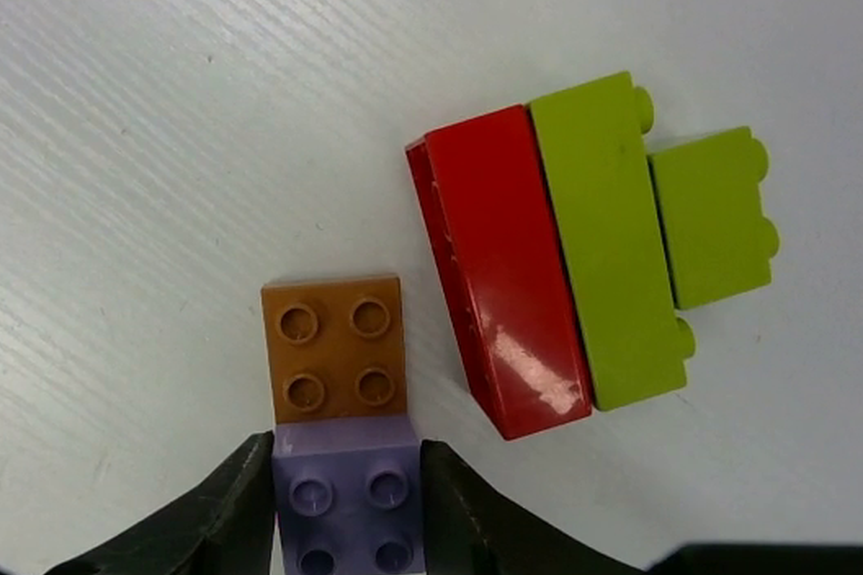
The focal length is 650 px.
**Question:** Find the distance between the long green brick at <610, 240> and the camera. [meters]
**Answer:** 0.123 meters

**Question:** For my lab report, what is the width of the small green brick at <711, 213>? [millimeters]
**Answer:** 20 millimeters

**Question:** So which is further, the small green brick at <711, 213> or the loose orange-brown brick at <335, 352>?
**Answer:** The loose orange-brown brick

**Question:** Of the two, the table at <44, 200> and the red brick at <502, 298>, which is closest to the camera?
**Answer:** The red brick

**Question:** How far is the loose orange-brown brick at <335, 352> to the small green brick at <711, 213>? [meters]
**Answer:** 0.081 meters

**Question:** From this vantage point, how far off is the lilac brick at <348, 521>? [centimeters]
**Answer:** 13.5 centimeters

